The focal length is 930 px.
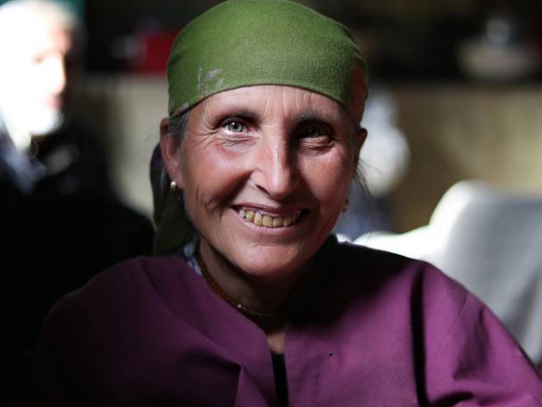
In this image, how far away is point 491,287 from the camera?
334 centimetres

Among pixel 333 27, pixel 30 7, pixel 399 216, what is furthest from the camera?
pixel 399 216

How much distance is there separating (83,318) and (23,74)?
98.0 inches

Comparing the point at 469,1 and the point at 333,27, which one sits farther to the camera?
the point at 469,1

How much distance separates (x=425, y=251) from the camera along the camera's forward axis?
3788mm

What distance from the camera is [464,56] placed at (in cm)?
610

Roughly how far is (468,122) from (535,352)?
9.66 ft

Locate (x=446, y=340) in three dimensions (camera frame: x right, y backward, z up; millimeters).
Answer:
(247, -1293, -193)

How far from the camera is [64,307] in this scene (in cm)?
124

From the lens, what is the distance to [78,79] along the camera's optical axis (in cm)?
379

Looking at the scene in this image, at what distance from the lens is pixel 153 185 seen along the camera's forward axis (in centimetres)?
147

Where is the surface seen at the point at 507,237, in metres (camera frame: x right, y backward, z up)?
(0.87, -3.38, -0.12)

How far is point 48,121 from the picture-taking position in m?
3.51

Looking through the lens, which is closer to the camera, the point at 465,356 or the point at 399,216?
the point at 465,356

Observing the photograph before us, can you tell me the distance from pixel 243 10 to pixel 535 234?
2.27m

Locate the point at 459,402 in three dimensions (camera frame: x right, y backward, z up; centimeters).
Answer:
(26, -128, -28)

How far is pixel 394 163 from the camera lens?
5.19 metres

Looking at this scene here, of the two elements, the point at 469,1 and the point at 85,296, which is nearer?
the point at 85,296

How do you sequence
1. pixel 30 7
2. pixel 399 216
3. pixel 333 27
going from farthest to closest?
1. pixel 399 216
2. pixel 30 7
3. pixel 333 27

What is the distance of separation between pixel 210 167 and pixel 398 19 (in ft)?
17.6

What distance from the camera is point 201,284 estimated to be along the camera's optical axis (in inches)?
52.1

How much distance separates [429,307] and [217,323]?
31cm

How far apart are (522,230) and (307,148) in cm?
226
